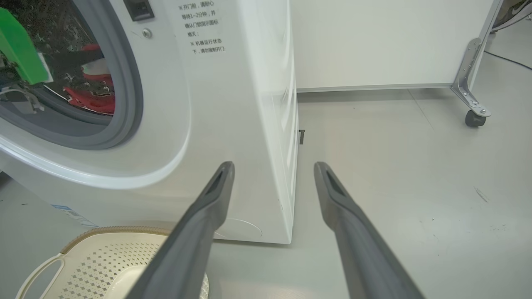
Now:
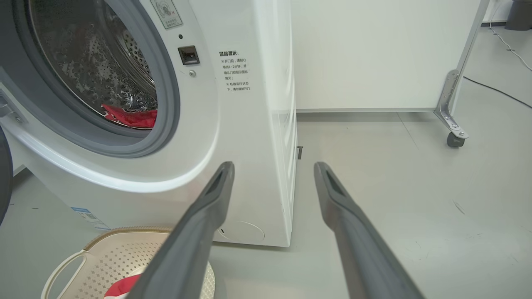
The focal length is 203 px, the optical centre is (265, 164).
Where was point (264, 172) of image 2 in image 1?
[254, 163]
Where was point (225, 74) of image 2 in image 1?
[187, 29]
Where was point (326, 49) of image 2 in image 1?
[330, 16]
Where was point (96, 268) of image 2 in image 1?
[77, 271]
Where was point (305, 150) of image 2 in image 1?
[307, 135]
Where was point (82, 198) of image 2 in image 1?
[59, 195]
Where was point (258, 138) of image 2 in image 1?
[243, 119]
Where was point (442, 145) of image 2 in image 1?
[459, 125]
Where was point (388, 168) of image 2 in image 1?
[400, 152]
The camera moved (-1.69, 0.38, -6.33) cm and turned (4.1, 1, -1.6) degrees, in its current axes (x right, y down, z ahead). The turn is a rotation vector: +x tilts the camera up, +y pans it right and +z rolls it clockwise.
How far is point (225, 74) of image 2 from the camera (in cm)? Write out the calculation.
Same point in image 1: (187, 29)
Lens distortion: small
Without the rotation = (187, 29) rotated by (-4.1, -1, 1.6) degrees = (190, 46)
Parallax in x = 190 - 225 = -35 px
Pixels from centre = 190 - 265 = -75 px
Depth = (focal length × move right - pixels from centre × move ahead) / parallax = (203 × (-1.69) - (-75) × (-6.33)) / (-35) = (-343.07 - 474.75) / (-35) = -817.82 / (-35) = 23.4 cm
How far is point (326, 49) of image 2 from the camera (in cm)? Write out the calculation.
Same point in image 1: (330, 16)
Lens distortion: small
Without the rotation = (330, 16) rotated by (-4.1, -1, 1.6) degrees = (327, 40)
Parallax in y = 40 - 49 = -9 px, too small to triangulate
Depth ≈ 71.5 cm
